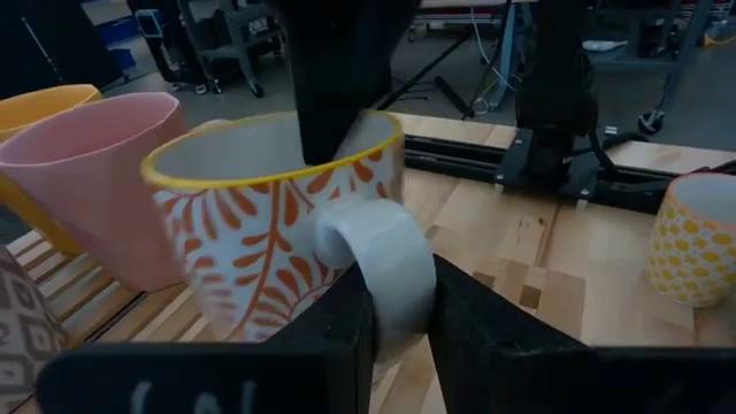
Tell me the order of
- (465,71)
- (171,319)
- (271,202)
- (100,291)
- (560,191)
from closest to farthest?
1. (271,202)
2. (171,319)
3. (100,291)
4. (560,191)
5. (465,71)

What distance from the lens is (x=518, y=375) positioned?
2.01 inches

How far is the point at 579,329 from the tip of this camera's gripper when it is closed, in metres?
0.12

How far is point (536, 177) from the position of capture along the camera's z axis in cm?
50.5

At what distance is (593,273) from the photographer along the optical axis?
401 millimetres

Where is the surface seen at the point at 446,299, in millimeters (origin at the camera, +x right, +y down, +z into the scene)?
(17, 20, 81)

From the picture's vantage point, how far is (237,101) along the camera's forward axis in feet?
9.89

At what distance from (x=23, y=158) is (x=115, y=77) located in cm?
387.8

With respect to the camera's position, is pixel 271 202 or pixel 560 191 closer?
pixel 271 202

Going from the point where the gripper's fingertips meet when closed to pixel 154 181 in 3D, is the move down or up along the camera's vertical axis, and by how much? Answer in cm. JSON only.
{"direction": "up", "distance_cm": 2.7}

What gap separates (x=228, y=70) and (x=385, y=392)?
366.1cm

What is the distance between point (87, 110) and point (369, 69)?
0.622ft

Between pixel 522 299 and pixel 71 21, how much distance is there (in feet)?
13.07

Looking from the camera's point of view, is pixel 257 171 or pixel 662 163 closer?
pixel 257 171

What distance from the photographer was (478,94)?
8.837ft

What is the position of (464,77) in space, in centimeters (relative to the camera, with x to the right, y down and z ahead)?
(74.6, -105.9, 296.7)

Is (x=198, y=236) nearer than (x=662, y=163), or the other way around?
(x=198, y=236)

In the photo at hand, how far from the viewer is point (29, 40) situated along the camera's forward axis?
8.889ft

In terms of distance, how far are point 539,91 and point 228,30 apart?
3.29 meters

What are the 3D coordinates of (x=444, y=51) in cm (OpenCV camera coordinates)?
(69.4, -149.3, 348.5)

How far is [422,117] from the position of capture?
2.449ft

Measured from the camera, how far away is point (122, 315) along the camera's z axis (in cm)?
21.7

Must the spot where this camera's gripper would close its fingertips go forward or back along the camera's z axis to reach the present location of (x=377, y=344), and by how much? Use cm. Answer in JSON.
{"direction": "back", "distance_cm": 2.3}

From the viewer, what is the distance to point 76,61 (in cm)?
301.7

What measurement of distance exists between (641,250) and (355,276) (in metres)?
0.45

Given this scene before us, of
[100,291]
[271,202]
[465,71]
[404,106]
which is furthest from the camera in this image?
[465,71]

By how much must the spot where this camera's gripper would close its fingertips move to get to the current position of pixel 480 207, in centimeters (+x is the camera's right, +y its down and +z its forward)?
(14.0, -2.2, 40.0)
